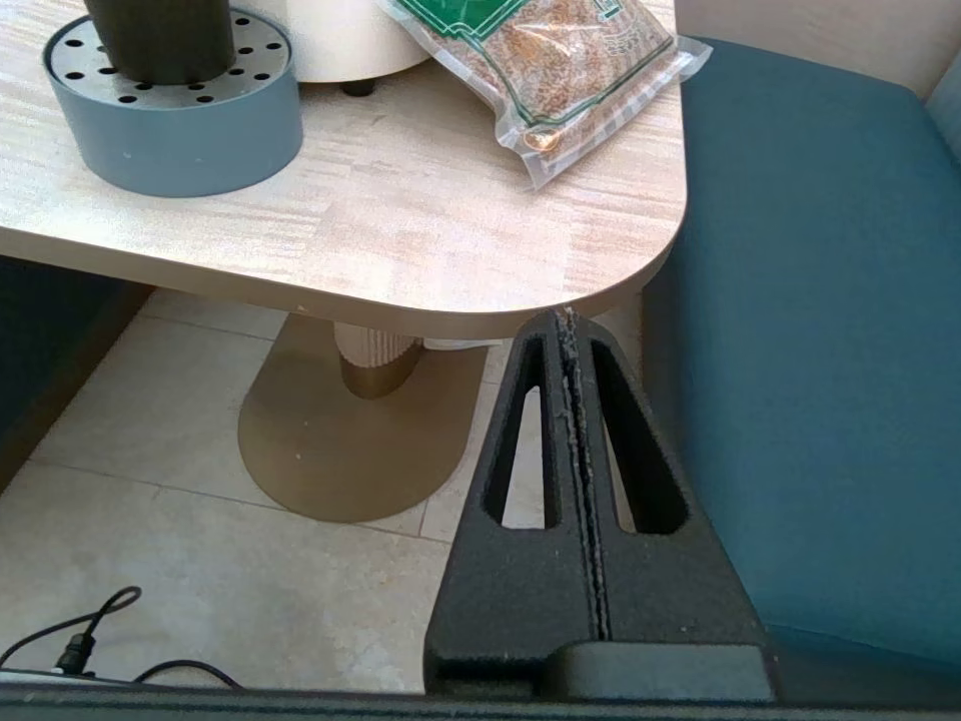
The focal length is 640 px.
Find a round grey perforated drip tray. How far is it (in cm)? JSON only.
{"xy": [181, 141], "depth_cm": 31.2}
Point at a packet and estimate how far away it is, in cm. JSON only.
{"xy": [568, 61], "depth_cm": 37.4}
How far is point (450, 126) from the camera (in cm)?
40.5
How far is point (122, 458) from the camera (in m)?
0.968
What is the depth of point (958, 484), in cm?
64.8
